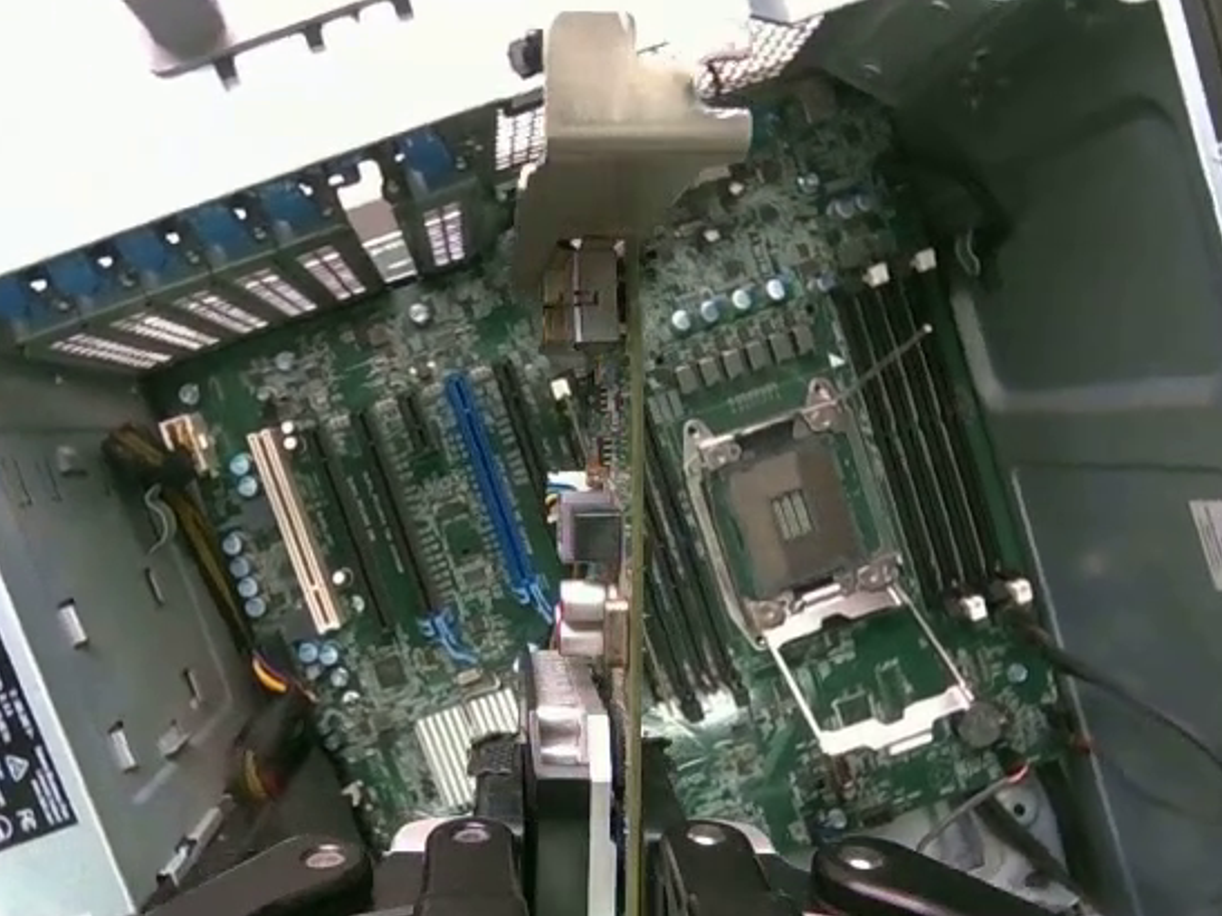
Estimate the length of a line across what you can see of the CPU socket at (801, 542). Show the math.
True size ~ 13.9 cm
Endpoints: (751, 424), (892, 752)
Apparent size = sqrt((892 - 751)**2 + (752 - 424)**2) = 357 px
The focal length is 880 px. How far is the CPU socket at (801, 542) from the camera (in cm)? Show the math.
Depth = focal length * true size / apparent size = 880 * 13.9 / 357 = 34.3 cm
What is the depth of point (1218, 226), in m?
0.22
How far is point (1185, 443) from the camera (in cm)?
27.0
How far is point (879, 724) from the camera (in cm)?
33.2
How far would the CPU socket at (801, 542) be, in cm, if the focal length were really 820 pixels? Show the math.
Depth = focal length * true size / apparent size = 820 * 13.9 / 357 = 31.9 cm
